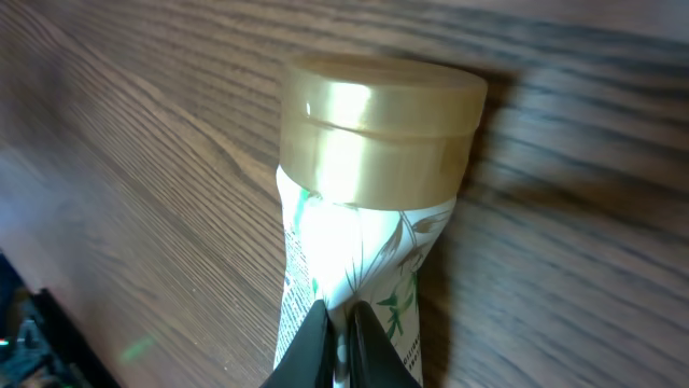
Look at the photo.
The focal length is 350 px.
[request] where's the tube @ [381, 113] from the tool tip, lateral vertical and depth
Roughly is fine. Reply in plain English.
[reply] About 0.01 m right, 0.05 m up and 0.01 m forward.
